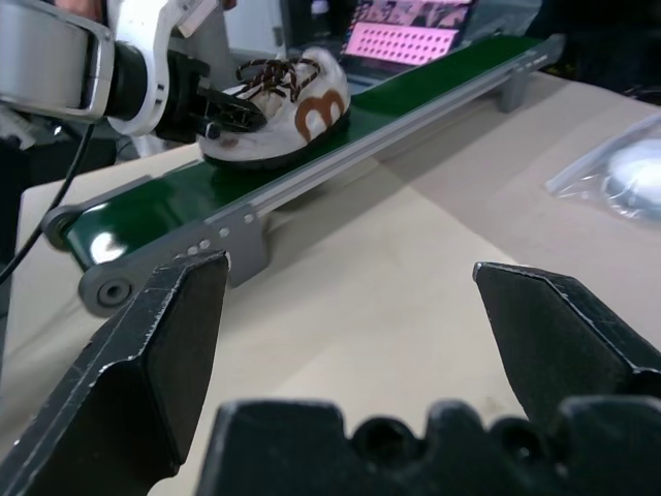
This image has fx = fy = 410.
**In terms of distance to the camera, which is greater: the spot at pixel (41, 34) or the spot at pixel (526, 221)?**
The spot at pixel (526, 221).

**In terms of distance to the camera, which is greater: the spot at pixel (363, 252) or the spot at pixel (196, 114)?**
The spot at pixel (363, 252).

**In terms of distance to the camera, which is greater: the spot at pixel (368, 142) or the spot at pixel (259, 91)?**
The spot at pixel (368, 142).

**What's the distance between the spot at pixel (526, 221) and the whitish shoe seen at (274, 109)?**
25.4 cm.

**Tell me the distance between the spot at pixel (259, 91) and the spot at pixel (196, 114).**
6.7 cm.

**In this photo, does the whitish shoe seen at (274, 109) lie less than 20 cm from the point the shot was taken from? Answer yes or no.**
No.

